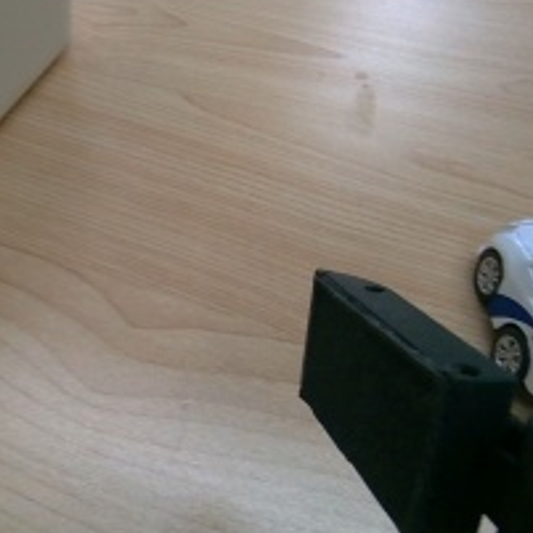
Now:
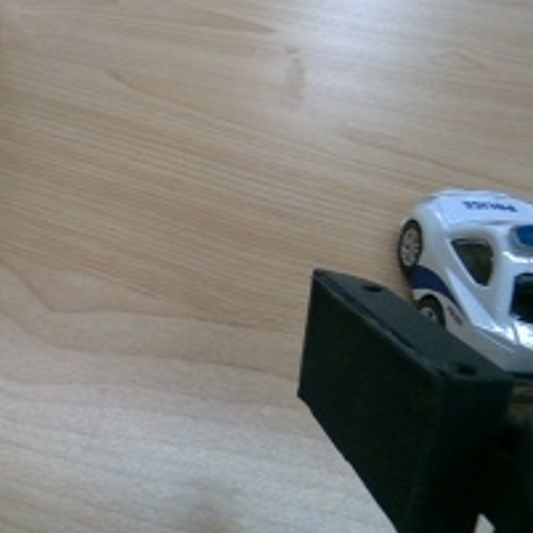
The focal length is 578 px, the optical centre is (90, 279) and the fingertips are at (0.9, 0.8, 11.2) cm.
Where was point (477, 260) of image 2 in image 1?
out of view
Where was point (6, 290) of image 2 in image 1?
[88, 305]
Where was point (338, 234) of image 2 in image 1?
[413, 260]
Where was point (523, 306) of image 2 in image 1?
out of view
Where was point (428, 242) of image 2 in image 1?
[509, 271]
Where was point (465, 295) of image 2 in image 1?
out of view
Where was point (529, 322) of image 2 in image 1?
out of view
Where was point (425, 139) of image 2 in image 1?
[499, 167]
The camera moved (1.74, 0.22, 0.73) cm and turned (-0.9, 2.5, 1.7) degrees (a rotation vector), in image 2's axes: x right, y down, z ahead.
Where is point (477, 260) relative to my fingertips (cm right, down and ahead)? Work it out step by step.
Match in image 1: out of view, so can't triangulate
Depth ≈ 14.8 cm
Right of the camera = (x − centre x) × depth / focal length = (477 − 90) × 14.8 / 578 = 9.9 cm
Down from the camera = (y − centre y) × depth / focal length = (260 − 279) × 14.8 / 578 = -0.5 cm
From the fingertips = (right, down, depth) − fingertips = (9.9, -0.5, 14.8) − (0.9, 0.8, 11.2) = (9.0, -1.3, 3.6) cm
Between the fingers? no
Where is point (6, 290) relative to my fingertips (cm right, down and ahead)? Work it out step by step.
Match in image 1: (88, 305)
Lens distortion: small
Without the rotation = (88, 305) rotated by (0.9, -2.5, -1.7) degrees = (63, 296)
Disparity in x = 63 − 6 = 57 px
Pixels from centre = 63 − 90 = -27 px
Depth = (focal length × move right − pixels from centre × move ahead) / disparity = (578 × 1.74 − (-27) × 0.73) / 57 = (1005.72 − (-19.71)) / 57 = 1025.43 / 57 = 18.0 cm
Right of the camera = (x − centre x) × depth / focal length = (6 − 90) × 18.0 / 578 = -2.6 cm
Down from the camera = (y − centre y) × depth / focal length = (290 − 279) × 18.0 / 578 = 0.3 cm
From the fingertips = (right, down, depth) − fingertips = (-2.6, 0.3, 18.0) − (0.9, 0.8, 11.2) = (-3.5, -0.5, 6.8) cm
Between the fingers? no
